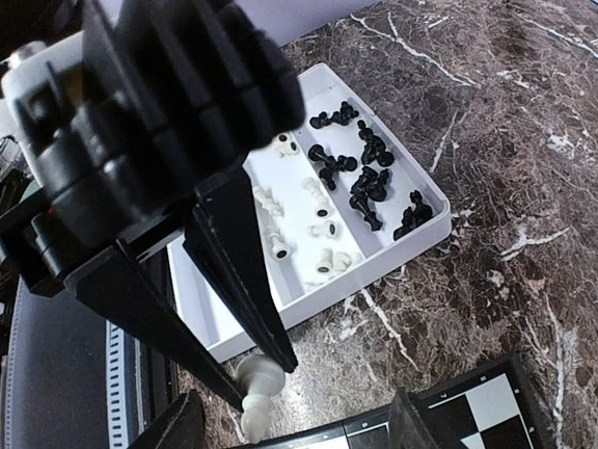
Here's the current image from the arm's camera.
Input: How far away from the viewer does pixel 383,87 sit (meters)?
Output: 0.416 metres.
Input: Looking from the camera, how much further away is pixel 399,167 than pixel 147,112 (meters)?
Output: 0.317 metres.
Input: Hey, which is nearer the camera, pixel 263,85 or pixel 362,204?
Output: Pixel 263,85.
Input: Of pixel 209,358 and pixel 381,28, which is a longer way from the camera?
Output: Pixel 381,28.
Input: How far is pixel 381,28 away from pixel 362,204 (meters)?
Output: 0.322 metres.
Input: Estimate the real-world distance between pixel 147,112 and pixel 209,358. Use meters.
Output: 0.097 metres.
